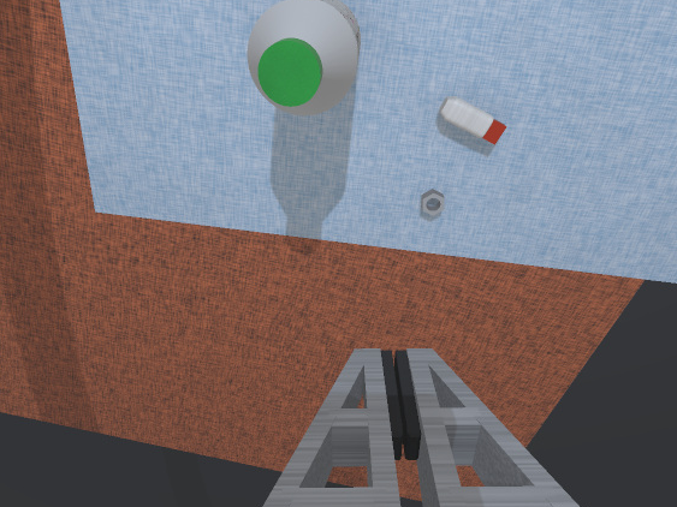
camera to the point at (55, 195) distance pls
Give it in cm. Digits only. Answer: 43.9
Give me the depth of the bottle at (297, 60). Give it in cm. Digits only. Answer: 21.5
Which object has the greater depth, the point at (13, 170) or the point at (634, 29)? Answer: point at (13, 170)
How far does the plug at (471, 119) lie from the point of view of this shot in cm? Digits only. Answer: 36.2
